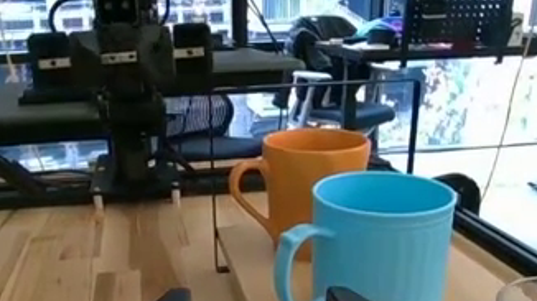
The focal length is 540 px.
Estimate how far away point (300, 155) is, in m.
0.43
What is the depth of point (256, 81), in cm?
114.3
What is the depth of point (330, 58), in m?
3.16
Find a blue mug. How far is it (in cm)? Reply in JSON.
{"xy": [381, 227], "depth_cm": 29.6}
